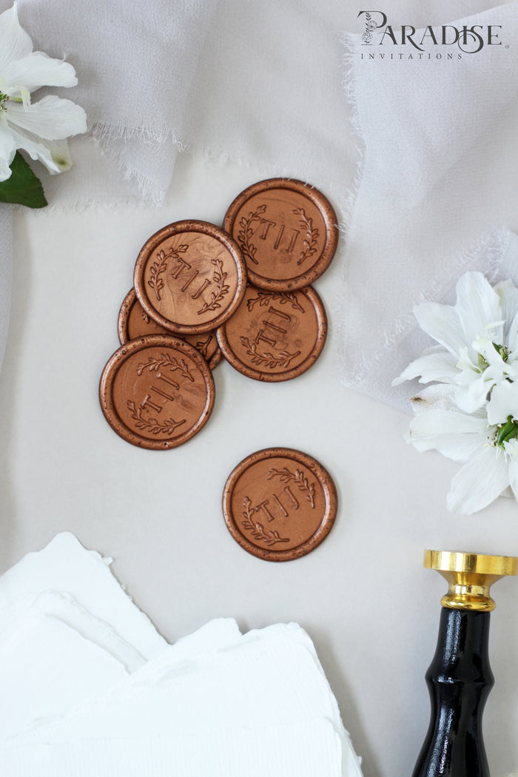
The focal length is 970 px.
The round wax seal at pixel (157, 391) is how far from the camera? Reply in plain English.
0.244 m or so.
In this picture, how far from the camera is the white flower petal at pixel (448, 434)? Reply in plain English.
I'd say 0.243 m.
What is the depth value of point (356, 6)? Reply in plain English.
The depth is 0.249 m.
